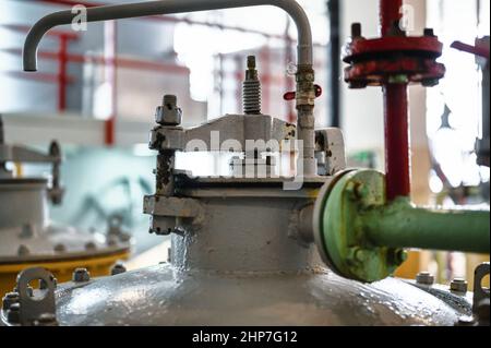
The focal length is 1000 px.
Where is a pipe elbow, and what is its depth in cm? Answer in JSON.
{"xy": [39, 35], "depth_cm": 218.5}
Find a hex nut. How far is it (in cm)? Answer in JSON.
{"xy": [168, 111], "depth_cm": 203.1}
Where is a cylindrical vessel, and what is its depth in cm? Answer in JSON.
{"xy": [247, 274], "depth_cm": 205.5}
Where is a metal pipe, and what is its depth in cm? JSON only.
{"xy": [396, 141], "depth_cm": 185.6}
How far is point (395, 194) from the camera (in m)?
1.863
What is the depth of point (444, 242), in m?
1.760
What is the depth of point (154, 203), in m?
2.034
